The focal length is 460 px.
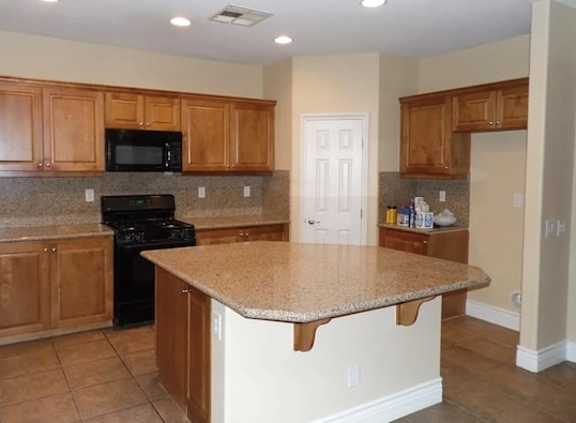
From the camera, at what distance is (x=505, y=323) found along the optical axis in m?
4.40

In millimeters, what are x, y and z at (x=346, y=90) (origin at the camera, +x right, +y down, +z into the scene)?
(599, -1247, 4739)

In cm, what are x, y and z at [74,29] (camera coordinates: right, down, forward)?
(-181, -154, 381)

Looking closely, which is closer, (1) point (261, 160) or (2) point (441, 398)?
(2) point (441, 398)

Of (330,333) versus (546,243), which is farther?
(546,243)

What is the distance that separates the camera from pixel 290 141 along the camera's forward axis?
485 cm

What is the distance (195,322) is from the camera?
2.46 metres

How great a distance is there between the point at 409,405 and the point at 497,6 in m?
2.79

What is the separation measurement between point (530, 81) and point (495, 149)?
111 cm

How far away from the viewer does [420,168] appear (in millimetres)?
4673

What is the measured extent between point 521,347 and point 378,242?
169 cm

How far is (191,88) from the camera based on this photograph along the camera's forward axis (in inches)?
191

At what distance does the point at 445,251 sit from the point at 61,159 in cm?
363

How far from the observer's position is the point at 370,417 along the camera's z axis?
260cm

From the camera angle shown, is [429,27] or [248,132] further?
[248,132]

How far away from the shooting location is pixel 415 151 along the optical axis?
4.72m

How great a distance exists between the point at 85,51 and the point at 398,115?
3173 mm

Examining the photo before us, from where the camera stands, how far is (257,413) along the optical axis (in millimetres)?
2243

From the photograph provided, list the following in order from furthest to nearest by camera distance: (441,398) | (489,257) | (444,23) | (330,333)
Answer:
(489,257) > (444,23) > (441,398) > (330,333)

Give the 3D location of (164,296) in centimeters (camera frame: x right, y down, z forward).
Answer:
(-78, 53, 289)

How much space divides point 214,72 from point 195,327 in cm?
333

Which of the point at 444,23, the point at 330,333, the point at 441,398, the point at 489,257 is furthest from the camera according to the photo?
the point at 489,257

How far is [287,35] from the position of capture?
4017mm
